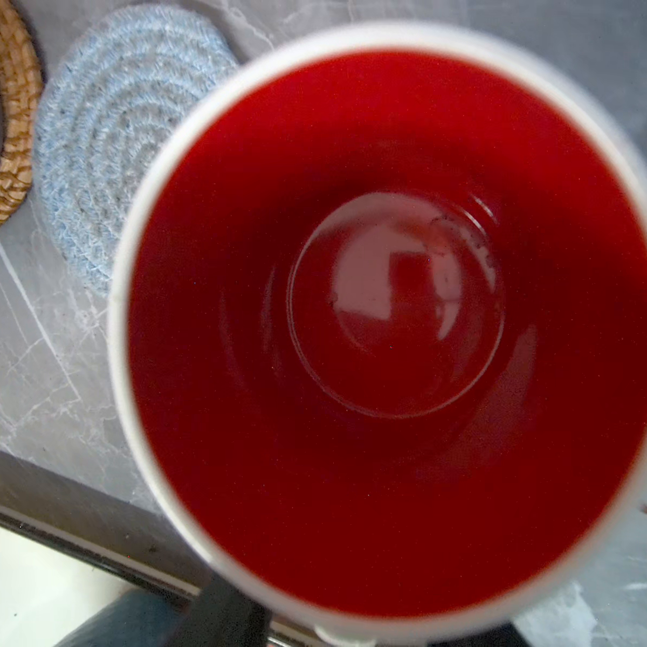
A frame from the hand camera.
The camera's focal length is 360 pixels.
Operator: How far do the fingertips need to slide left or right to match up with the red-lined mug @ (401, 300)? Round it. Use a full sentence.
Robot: In the left-right direction, the red-lined mug @ (401, 300) is displaced from the claw by 2 cm right.
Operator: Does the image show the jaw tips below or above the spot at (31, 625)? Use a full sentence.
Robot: The jaw tips appear above the spot at (31, 625) in the image.
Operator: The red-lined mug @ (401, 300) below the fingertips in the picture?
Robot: No.
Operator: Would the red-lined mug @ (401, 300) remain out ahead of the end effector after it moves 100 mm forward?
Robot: No
